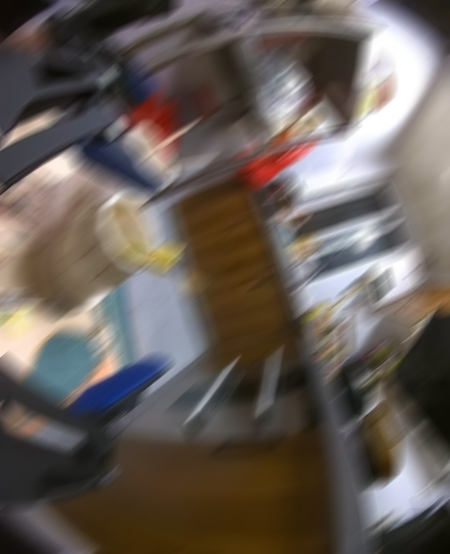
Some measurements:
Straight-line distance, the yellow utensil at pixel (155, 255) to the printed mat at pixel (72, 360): 156 millimetres.
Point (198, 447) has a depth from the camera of 404 millimetres.
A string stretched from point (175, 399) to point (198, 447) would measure 386 millimetres.
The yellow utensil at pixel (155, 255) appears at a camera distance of 200 millimetres.
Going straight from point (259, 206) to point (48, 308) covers 1470 millimetres.
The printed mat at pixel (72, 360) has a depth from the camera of 183 millimetres.
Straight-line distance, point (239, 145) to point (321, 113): 608 millimetres.
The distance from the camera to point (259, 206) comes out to 1462 millimetres.
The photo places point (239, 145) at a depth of 853 millimetres.
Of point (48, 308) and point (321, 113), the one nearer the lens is point (48, 308).
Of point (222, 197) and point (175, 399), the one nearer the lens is point (175, 399).
